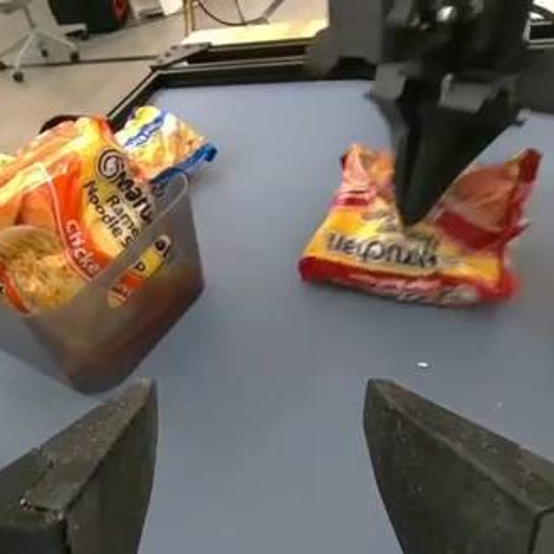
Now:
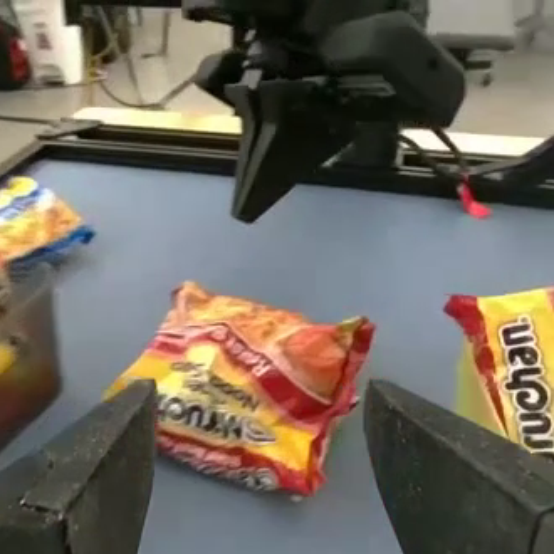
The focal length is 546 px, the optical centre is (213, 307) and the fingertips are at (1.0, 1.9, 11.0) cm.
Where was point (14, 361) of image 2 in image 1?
[161, 263]
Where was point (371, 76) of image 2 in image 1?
out of view
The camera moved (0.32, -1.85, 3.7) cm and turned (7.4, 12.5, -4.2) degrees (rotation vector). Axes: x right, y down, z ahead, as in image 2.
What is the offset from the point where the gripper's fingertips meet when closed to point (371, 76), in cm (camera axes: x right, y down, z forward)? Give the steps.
Same point in image 1: out of view, so can't triangulate
Depth ≈ 25.4 cm
Right of the camera ≈ 7.5 cm
Down from the camera ≈ -10.9 cm
From the fingertips = (right, down, depth) − fingertips = (7.5, -10.9, 25.4) − (1.0, 1.9, 11.0) = (6.5, -12.8, 14.4) cm
Between the fingers? no
